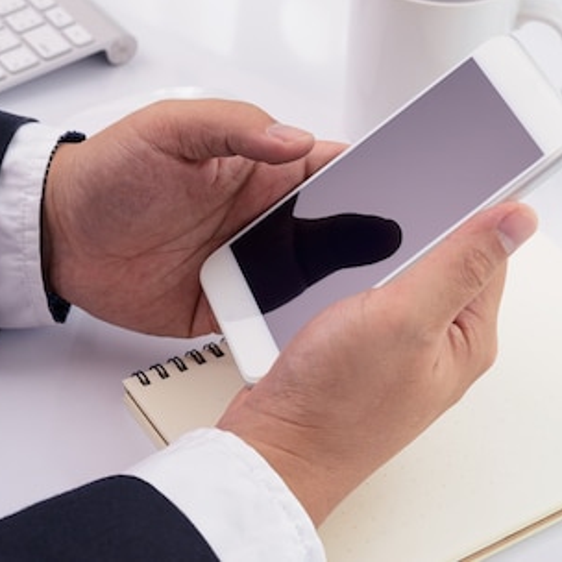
[INFO] range the white shirt cuff near x=17, y=233 to the white ceramic mug near x=431, y=13 (cm): 17.9
[INFO] the white smartphone near x=389, y=200 depth (from camera) (cm): 74.0
[INFO] depth of the white shirt cuff near x=17, y=233 (cm): 77.2
[INFO] the white ceramic mug near x=431, y=13 range from camera (cm): 80.8
[INFO] the spot at x=200, y=259 z distance from camera (cm): 78.2
